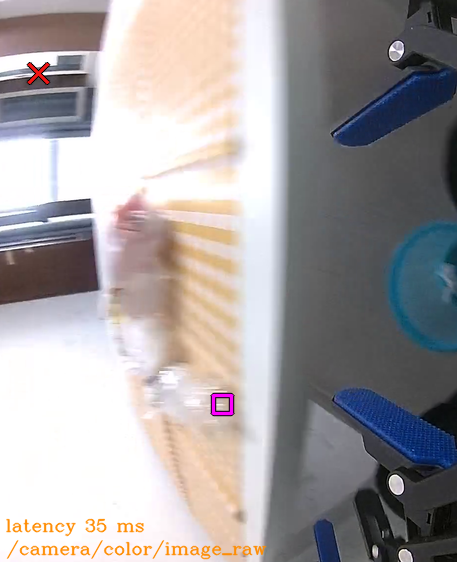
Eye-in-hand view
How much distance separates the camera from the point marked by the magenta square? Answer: 0.252 meters.
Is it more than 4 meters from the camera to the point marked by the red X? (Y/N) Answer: N.
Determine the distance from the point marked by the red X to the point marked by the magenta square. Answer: 3.061 meters.
